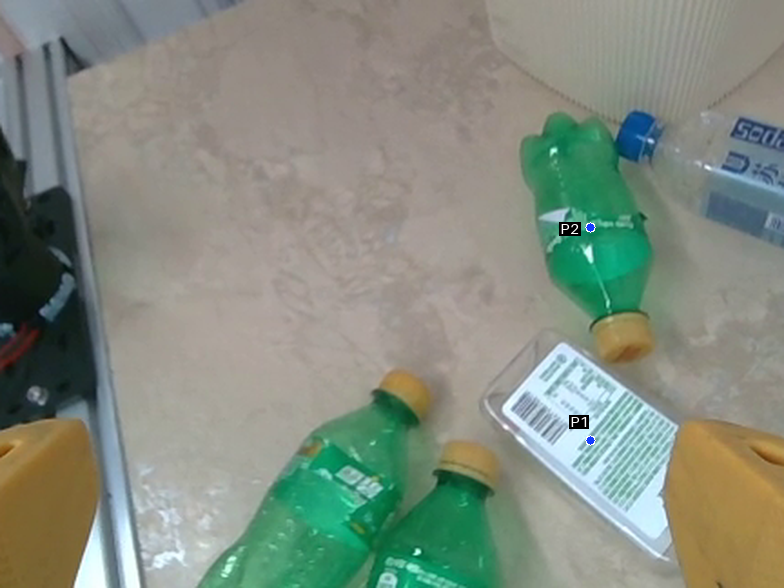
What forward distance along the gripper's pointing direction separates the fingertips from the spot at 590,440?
Approximately 7.7 in.
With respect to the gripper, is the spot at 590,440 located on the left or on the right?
Right.
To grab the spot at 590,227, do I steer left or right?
Right.
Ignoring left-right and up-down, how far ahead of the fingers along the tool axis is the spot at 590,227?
Approximately 11.3 in.
